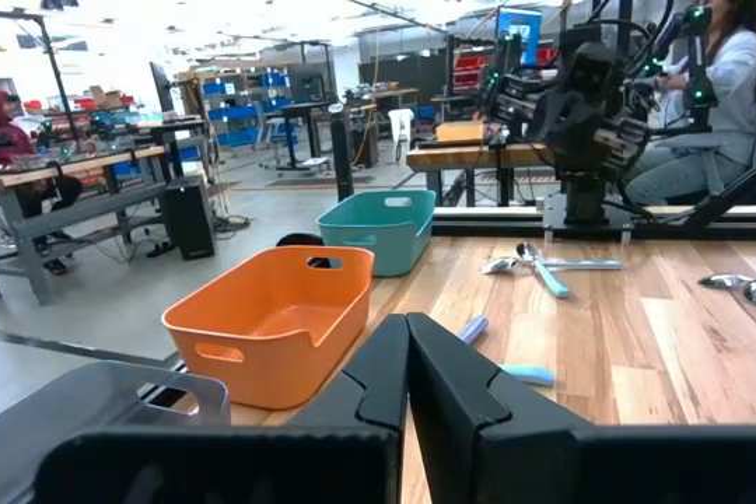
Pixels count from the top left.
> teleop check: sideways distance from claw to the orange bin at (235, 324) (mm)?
Left: 151 millimeters
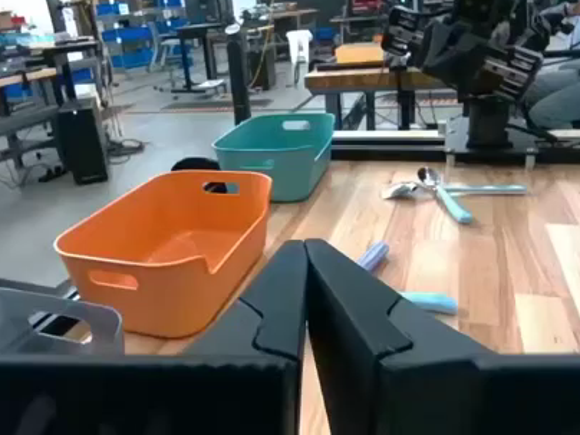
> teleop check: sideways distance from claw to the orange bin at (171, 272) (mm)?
Left: 81 millimeters
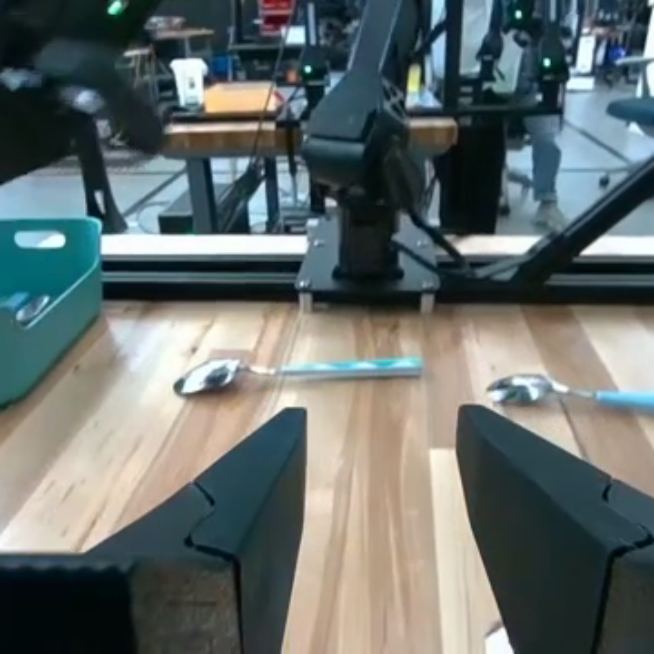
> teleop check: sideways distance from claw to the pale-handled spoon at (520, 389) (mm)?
Right: 112 millimeters
